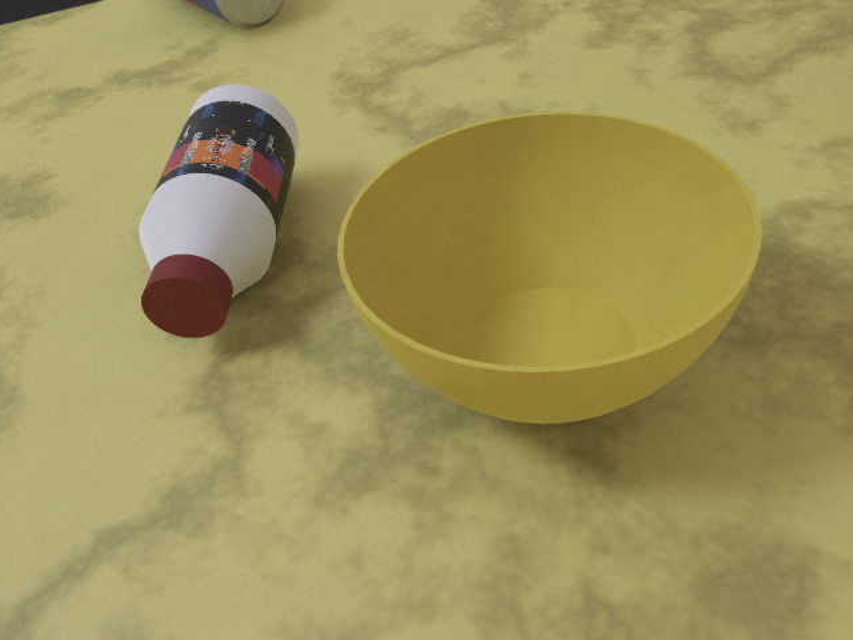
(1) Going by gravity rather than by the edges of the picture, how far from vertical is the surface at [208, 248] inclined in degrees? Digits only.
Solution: 45
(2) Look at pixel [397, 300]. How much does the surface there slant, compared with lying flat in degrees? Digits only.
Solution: 58
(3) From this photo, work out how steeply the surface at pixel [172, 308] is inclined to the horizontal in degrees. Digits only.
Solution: 90
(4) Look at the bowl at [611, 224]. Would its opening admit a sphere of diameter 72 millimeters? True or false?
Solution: true
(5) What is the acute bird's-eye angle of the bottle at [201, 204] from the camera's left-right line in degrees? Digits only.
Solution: 89
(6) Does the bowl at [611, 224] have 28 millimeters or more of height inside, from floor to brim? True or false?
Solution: true
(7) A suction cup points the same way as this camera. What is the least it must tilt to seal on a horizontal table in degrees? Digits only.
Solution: 47
